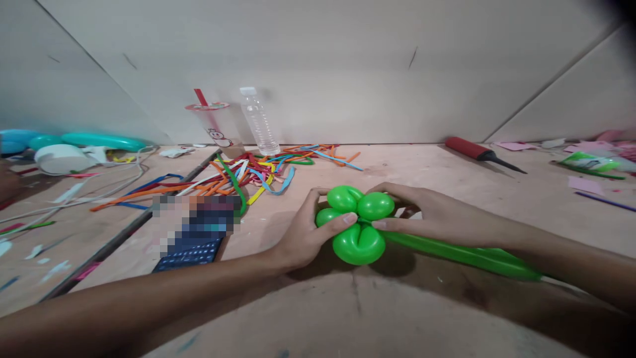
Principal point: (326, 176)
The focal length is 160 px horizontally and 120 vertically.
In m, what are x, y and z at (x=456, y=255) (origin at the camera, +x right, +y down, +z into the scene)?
(0.165, 0.133, 0.204)

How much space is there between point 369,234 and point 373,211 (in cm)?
3.5

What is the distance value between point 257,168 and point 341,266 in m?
0.341

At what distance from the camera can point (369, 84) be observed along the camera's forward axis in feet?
2.135

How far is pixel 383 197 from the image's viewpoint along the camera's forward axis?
0.202m

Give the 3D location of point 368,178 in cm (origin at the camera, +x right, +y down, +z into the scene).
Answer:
(10.5, 0.6, 40.1)

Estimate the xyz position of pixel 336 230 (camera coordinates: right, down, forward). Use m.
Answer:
(0.012, 0.079, 0.176)

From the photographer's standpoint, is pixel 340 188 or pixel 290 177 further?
pixel 290 177

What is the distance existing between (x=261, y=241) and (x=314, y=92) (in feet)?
2.316

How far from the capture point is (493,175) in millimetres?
426

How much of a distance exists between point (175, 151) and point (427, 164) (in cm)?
76.4

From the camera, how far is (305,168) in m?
0.442

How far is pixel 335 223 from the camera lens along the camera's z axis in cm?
17.9

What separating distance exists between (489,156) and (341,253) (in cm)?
55.9

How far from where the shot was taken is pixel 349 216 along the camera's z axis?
0.181m

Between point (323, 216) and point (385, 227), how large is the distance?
0.077 meters

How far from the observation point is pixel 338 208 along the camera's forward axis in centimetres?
20.4

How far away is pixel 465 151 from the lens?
511mm

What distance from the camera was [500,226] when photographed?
0.503 ft
